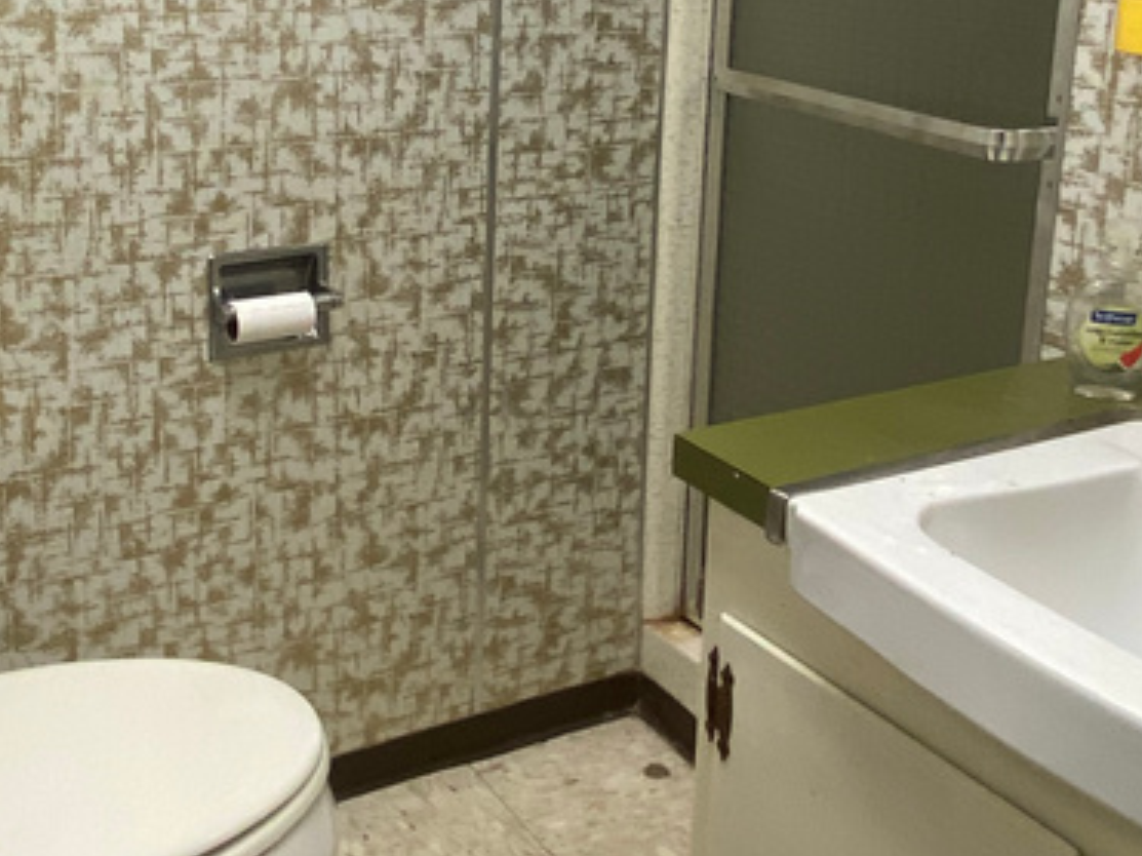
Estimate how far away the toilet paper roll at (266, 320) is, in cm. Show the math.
Edge pixels: (225, 325), (318, 314)
Actual size ≈ 11.3 cm
Size in pixels = √((318 - 225)² + (325 - 314)²) = 94 px
Focal length ≈ 1550 px
Distance from the camera = focal length · actual size / size in pixels = 1550 · 11.3 / 94 = 186.3 cm
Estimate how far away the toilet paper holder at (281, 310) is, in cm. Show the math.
Edge pixels: (206, 302), (339, 302)
Actual size ≈ 16.4 cm
Size in pixels = 339 - 206 = 133 px
Distance from the camera = focal length · actual size / size in pixels = 1550 · 16.4 / 133 = 191.1 cm
